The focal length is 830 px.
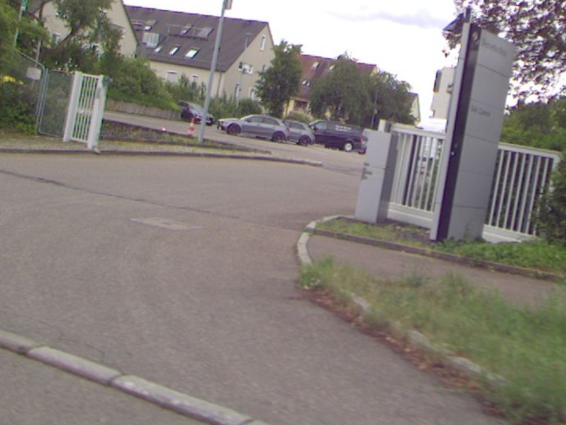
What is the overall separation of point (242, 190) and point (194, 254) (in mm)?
9036

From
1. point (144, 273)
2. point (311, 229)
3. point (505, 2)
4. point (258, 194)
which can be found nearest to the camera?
point (144, 273)

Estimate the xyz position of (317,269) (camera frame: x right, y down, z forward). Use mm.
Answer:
(357, 536, 8281)

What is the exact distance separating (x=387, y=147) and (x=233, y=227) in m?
3.44

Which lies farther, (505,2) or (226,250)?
(505,2)

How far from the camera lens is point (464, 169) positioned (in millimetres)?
11972

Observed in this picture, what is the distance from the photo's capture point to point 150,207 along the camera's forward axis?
13354 mm

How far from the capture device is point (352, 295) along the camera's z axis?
7273 millimetres

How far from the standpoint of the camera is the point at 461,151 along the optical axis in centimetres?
1168

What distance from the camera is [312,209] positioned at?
1658cm

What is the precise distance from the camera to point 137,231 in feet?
35.2

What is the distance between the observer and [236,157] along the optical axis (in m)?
25.8

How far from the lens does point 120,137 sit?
82.1 feet

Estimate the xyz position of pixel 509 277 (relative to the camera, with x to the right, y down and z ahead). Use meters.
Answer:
(2.81, 0.77, 10.18)

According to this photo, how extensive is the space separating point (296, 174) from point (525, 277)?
13411 mm

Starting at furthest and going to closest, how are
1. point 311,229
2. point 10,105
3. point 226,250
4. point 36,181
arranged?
1. point 10,105
2. point 36,181
3. point 311,229
4. point 226,250

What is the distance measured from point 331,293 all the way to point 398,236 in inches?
198

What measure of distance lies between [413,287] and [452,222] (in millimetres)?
4109

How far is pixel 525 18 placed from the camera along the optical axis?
511 inches

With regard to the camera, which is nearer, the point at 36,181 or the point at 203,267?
the point at 203,267

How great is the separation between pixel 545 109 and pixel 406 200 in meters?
3.05

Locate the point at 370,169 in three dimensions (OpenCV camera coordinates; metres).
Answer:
(1.52, -0.72, 14.27)

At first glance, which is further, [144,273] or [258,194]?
[258,194]
